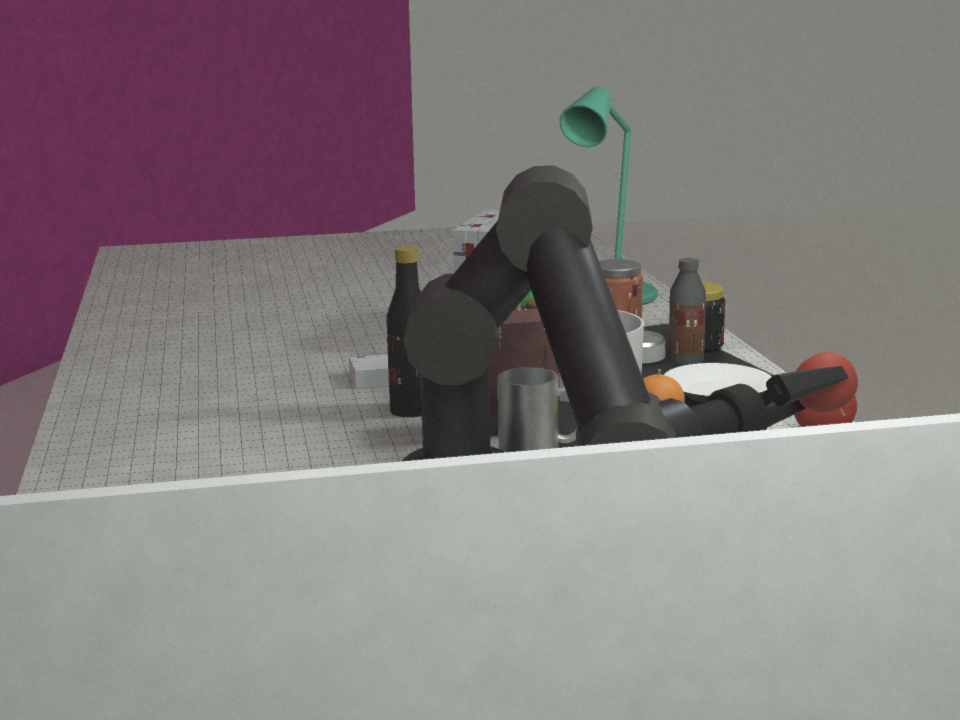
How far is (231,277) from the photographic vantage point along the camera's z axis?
2697 mm

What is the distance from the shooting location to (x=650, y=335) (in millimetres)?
2117

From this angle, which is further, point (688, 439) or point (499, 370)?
point (499, 370)

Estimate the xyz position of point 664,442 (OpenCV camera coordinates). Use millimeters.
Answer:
(162, 73, 1197)

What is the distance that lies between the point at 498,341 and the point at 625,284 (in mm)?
479

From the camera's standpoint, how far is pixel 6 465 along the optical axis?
11.934 ft

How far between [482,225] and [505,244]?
23.77 inches

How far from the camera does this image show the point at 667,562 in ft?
4.000

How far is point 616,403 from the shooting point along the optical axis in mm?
1374

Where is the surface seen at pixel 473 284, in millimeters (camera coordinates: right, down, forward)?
(-7, -84, 1515)

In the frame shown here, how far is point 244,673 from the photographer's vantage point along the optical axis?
1169 millimetres

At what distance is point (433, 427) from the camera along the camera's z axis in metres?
1.571

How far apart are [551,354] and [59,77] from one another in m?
3.159

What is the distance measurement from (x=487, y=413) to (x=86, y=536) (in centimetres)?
58.6

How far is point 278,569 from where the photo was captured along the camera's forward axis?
1.148 metres

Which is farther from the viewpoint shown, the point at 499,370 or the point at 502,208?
the point at 499,370

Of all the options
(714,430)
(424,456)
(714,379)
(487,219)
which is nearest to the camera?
(714,430)

